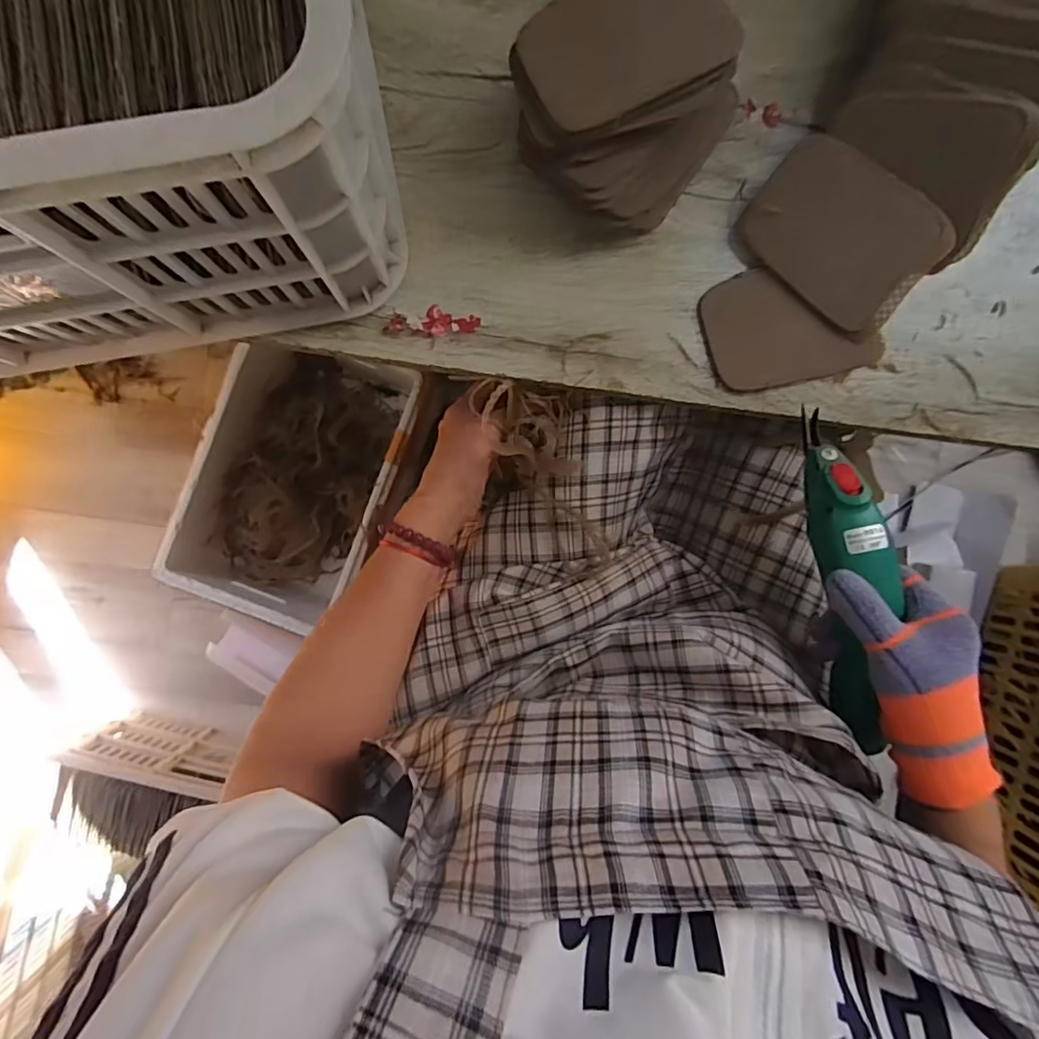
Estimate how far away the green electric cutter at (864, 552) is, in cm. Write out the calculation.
Edges: (818, 411), (862, 751)
Actual size across the view ≈ 23.7 cm
Apparent size = √((862 - 818)² + (751 - 411)²) = 343 px
Focal length ≈ 560 px
Depth = focal length × actual size / apparent size = 560 × 23.7 / 343 = 38.7 cm
